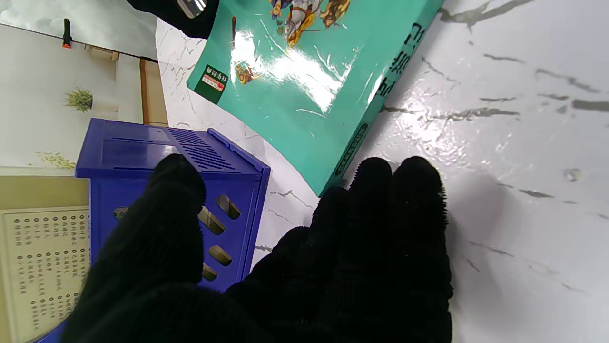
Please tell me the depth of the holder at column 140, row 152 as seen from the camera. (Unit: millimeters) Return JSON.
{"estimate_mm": 196}
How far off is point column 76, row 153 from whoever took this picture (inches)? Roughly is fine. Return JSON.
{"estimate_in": 25}
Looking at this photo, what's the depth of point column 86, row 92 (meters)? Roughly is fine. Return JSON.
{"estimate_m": 0.79}
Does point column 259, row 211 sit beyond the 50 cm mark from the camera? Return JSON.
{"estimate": false}
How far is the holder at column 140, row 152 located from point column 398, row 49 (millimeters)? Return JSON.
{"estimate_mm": 186}
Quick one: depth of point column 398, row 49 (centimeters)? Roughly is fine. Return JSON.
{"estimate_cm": 11}
